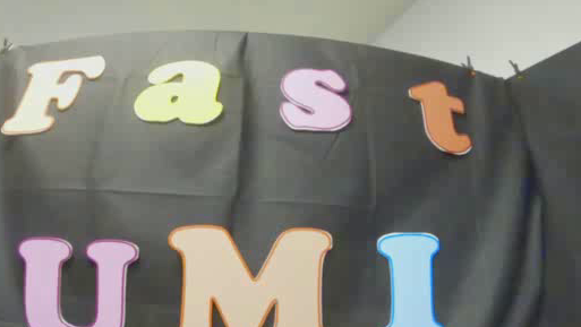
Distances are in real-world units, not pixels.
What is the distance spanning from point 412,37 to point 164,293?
5.330 feet

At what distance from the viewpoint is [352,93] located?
1035 mm

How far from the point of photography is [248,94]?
98.4 centimetres

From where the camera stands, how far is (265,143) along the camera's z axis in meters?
0.912

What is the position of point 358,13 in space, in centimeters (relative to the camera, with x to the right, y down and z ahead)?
(36.9, -90.6, 174.9)

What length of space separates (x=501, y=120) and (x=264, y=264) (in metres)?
0.908

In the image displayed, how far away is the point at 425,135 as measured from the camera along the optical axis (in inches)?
39.31

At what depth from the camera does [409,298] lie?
757mm

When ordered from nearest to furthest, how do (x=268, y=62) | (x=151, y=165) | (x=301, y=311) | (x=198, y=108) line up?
(x=301, y=311), (x=151, y=165), (x=198, y=108), (x=268, y=62)

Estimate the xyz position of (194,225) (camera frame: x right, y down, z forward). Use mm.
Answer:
(-208, 151, 772)

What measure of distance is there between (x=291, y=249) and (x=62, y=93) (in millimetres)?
805

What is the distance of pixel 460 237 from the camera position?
856mm

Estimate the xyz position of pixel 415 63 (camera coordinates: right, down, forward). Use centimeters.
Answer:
(41.4, -39.8, 115.4)

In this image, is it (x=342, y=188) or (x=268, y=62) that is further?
(x=268, y=62)

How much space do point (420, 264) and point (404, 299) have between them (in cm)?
10.3

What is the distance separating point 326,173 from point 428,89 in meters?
0.499

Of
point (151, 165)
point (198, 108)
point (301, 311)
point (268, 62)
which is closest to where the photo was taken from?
point (301, 311)

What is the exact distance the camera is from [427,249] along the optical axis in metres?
0.822

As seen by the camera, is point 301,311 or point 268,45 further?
point 268,45

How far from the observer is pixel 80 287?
66.1 cm

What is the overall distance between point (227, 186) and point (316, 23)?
52.77 inches

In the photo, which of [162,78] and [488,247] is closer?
[488,247]

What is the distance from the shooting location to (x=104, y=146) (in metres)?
0.842
